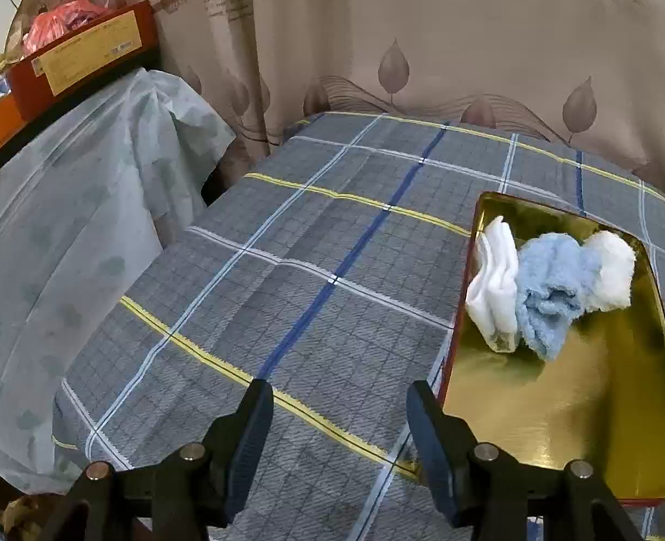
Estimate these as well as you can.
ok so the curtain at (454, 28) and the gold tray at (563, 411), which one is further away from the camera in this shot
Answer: curtain
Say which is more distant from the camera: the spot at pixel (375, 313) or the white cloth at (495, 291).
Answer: spot at pixel (375, 313)
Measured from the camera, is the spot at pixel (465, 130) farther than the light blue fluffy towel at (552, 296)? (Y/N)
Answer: Y.
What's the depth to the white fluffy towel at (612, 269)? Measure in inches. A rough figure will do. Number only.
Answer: 8
